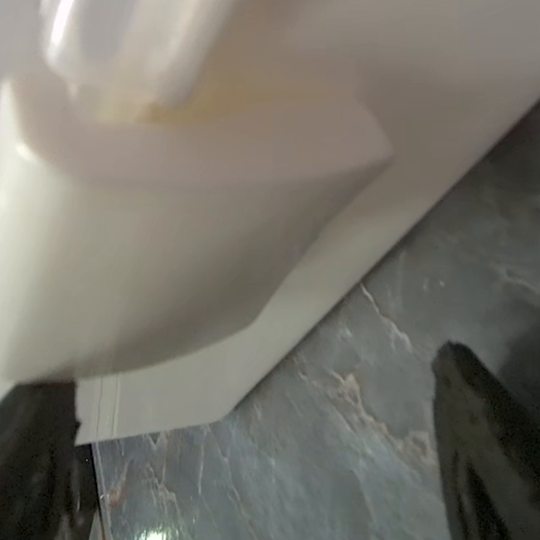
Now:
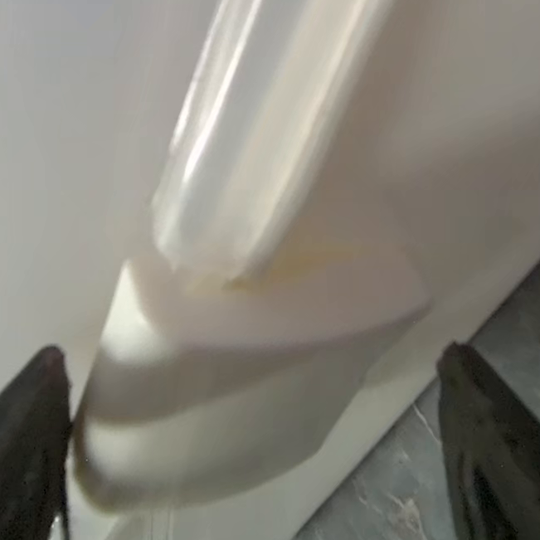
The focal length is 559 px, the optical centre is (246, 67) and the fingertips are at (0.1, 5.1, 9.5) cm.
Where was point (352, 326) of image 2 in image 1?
[301, 174]
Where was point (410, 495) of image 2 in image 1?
[350, 370]
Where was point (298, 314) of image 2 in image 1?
[234, 159]
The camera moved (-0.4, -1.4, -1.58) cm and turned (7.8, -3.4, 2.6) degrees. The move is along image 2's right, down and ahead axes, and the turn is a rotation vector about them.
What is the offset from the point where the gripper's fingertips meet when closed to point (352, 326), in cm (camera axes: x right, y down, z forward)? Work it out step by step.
Match in image 1: (301, 174)
Lens distortion: small, but non-square pixels can throw off triangulation
Depth by eye: about 8.1 cm
Right of the camera: about 1.5 cm
Down from the camera: about 3.5 cm
From the fingertips = (right, down, depth) - fingertips = (1.5, 3.5, 8.1) - (0.1, 5.1, 9.5) = (1.4, -1.6, -1.4) cm
Between the fingers? no
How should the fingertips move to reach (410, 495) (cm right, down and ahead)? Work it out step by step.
Match in image 1: (350, 370)
Lens distortion: small, but non-square pixels can throw off triangulation
Depth by eye: about 13.3 cm
Right of the camera: about 3.9 cm
Down from the camera: about 9.5 cm
From the fingertips = (right, down, depth) - fingertips = (3.9, 9.5, 13.3) - (0.1, 5.1, 9.5) = (3.8, 4.4, 3.8) cm
Between the fingers? no
